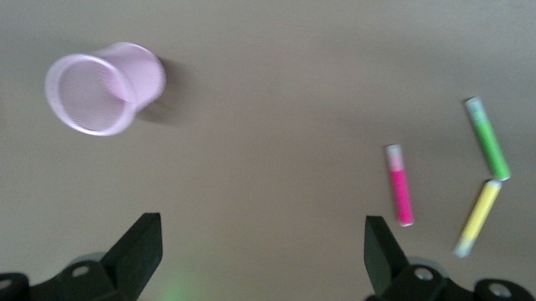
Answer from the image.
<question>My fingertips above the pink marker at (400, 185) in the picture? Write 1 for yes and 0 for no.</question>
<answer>0</answer>
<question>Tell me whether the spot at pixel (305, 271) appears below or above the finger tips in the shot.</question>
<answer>below</answer>
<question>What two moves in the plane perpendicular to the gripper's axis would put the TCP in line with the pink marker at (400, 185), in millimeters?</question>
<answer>right 173 mm; down 78 mm</answer>
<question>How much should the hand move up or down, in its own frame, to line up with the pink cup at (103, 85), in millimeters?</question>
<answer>up 63 mm</answer>
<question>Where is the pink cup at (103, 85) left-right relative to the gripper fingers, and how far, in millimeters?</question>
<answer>left 227 mm</answer>
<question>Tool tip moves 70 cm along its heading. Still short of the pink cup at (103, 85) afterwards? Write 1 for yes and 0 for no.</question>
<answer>0</answer>
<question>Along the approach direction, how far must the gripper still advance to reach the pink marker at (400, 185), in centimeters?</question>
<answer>31.8 cm</answer>
